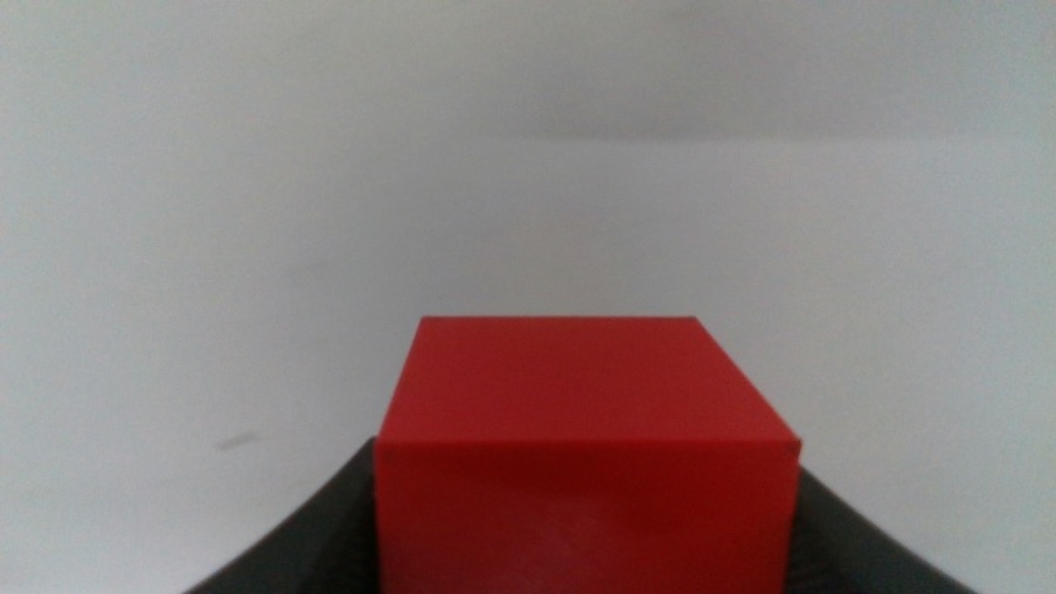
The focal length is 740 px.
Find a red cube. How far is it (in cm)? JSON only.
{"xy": [588, 451], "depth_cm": 8.4}
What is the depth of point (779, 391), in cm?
22.3
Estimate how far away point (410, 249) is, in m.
0.211
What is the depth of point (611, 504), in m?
0.085
